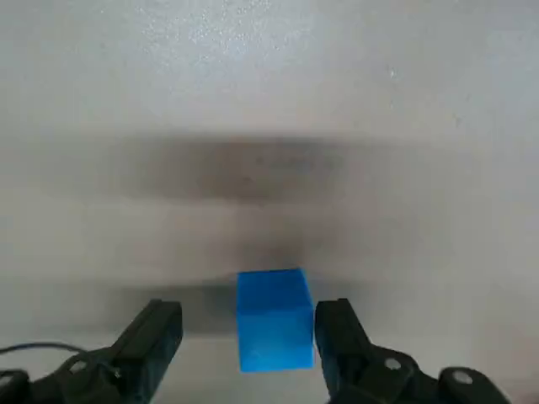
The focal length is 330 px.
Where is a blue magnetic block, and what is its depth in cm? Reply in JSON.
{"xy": [274, 320], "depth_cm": 14.2}
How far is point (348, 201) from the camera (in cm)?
16.5
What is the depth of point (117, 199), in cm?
15.6
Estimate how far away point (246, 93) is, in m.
0.145
